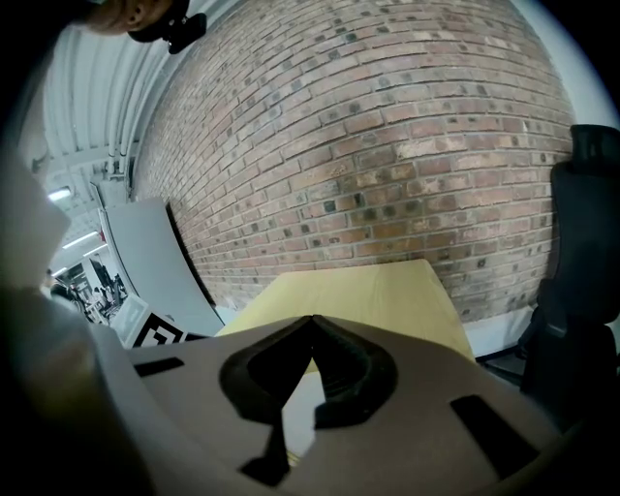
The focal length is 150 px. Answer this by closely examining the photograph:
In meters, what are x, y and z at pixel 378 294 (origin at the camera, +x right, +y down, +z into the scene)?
(0.181, 0.136, 0.362)

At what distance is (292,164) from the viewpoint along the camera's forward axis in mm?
496

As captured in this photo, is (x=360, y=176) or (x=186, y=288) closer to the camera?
(x=360, y=176)

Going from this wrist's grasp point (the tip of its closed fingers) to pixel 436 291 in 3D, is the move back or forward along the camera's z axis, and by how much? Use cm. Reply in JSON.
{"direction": "forward", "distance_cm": 17.8}

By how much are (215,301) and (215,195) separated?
1.096m

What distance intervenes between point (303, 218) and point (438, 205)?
1.552 ft

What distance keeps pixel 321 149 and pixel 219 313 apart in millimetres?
1652

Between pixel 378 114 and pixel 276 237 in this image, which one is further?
pixel 276 237

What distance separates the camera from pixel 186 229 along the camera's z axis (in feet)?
3.240

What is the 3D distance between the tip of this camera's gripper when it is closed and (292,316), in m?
0.318

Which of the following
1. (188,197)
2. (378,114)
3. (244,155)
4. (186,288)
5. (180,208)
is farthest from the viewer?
(186,288)

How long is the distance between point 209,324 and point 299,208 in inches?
58.17

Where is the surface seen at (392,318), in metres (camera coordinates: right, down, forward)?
(0.177, 0.162, 0.272)

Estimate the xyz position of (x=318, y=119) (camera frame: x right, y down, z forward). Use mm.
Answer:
(23, -415, 401)

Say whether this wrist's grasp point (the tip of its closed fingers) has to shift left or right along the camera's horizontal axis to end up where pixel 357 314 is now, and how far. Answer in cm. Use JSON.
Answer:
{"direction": "right", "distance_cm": 11.8}

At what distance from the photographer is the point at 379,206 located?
44.3cm

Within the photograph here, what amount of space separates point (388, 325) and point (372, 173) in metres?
0.421

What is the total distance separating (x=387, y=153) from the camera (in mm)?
372

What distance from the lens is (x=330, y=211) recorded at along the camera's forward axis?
0.512 m

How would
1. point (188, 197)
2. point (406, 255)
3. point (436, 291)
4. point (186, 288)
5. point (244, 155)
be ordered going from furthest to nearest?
1. point (186, 288)
2. point (188, 197)
3. point (244, 155)
4. point (406, 255)
5. point (436, 291)

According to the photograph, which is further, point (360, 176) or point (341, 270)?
point (341, 270)

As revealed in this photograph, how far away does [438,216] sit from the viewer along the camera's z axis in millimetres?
376

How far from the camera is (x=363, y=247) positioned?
0.514m

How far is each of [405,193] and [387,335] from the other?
1.515 ft

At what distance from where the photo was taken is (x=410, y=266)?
42.0cm

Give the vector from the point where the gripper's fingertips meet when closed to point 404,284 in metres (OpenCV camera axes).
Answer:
(0.265, 0.060, 0.250)

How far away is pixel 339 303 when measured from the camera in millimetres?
377
